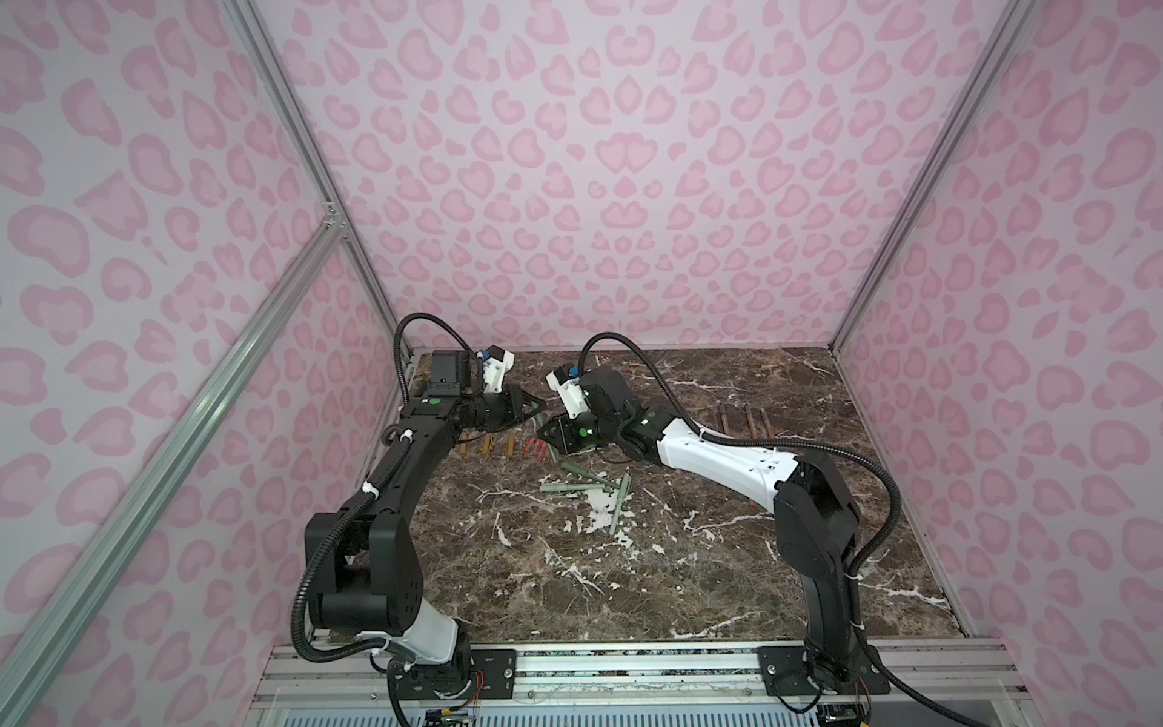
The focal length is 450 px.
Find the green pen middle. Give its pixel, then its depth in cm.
(580, 469), 99.6 cm
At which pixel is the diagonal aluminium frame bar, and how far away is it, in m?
(145, 485), 0.542 m
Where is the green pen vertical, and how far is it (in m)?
(626, 483), 0.969 m
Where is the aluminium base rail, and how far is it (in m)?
(950, 676), 0.745 m
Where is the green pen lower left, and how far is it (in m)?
(547, 486), 0.965 m
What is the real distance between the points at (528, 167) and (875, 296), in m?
0.866
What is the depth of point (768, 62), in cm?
78.2
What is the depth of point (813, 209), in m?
0.972
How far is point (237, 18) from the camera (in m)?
0.692
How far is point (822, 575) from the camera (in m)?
0.514
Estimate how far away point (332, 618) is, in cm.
45.0
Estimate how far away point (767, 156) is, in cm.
89.4
